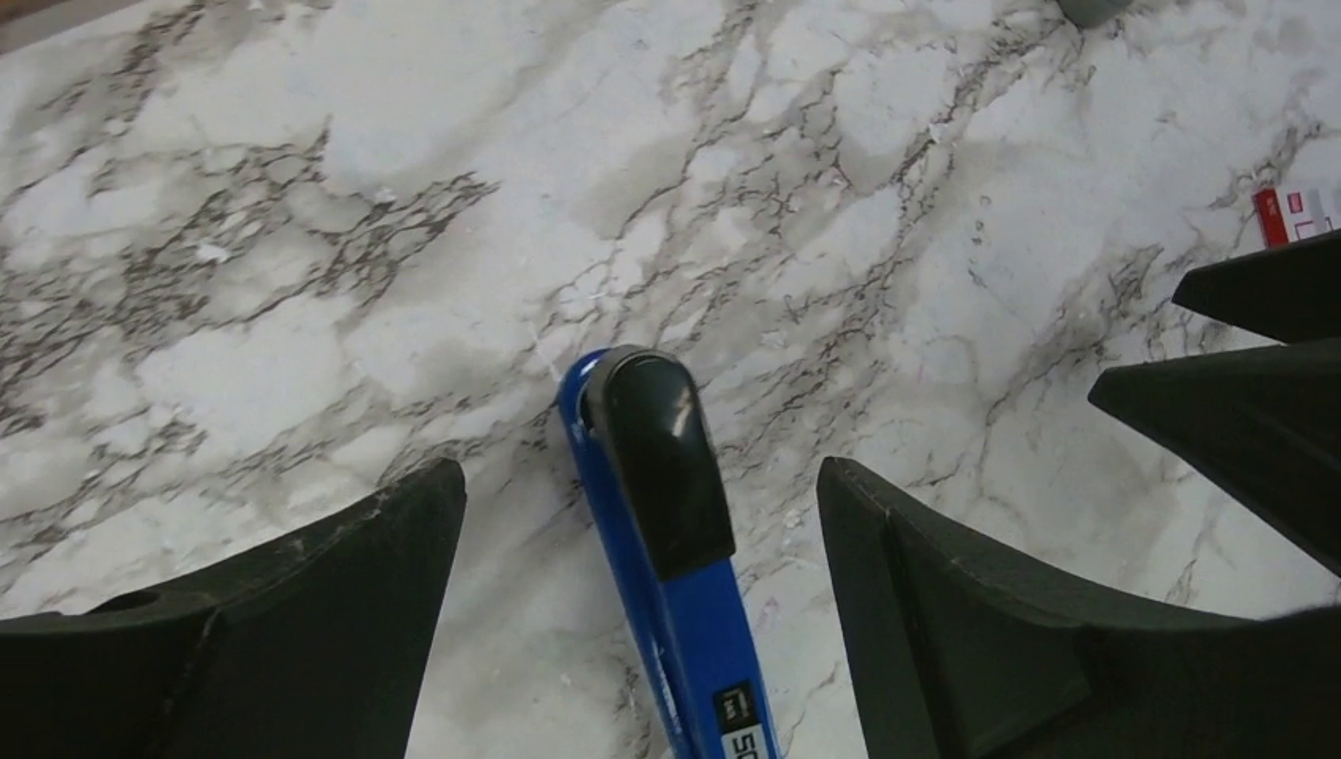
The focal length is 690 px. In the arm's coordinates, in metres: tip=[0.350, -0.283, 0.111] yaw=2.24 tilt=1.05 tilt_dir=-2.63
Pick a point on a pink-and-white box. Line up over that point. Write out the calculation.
Pink-and-white box: pixel (1288, 214)
Going straight down, the gripper lands at: (593, 481)
Error right in the picture: about 0.361 m
Error up in the picture: about 0.137 m
Picture right, in the arm's axes = (cos(yaw), sin(yaw)) = (cos(2.24), sin(2.24)) = (-0.620, 0.784)
Picture up, in the arm's axes = (-sin(yaw), cos(yaw)) = (-0.784, -0.620)
Move = error right * picture right + error up * picture up = 0.361 * (-0.620, 0.784) + 0.137 * (-0.784, -0.620) = (-0.331, 0.198) m
New position = tip + move = (0.350, -0.283) + (-0.331, 0.198) = (0.019, -0.085) m
Distance to move = sqrt((-0.331)^2 + 0.198^2) = 0.386 m
Lined up before the move (within 0.02 m)? 0.386 >= 0.02, so no
